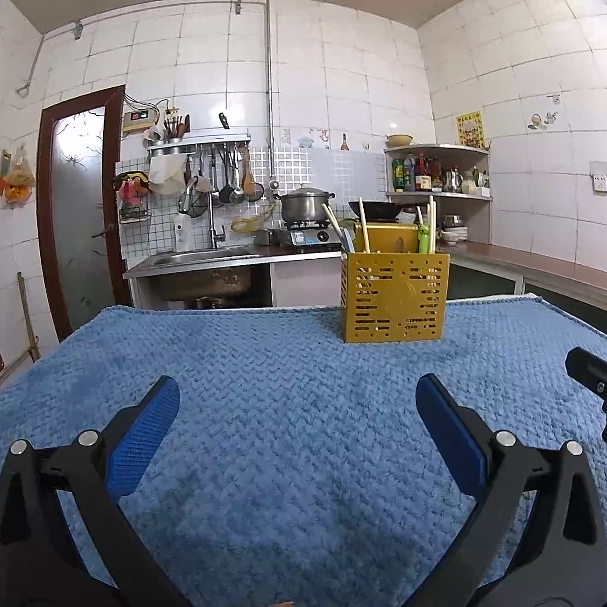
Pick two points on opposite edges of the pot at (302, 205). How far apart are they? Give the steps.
Real span ≈ 17.2 cm
Edge pixels: (304, 186), (304, 221)
Apparent span = 221 − 186 = 35 px
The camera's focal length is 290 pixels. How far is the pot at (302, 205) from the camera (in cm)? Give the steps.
Distance from the camera = focal length × real span / apparent span = 290 × 17.2 / 35 = 142.5 cm
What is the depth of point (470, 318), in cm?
46.6
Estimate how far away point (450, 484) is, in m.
0.160
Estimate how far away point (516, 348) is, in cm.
34.1
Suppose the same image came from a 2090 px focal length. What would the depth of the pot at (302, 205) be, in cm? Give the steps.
Distance from the camera = focal length × real span / apparent span = 2090 × 17.2 / 35 = 1027.1 cm
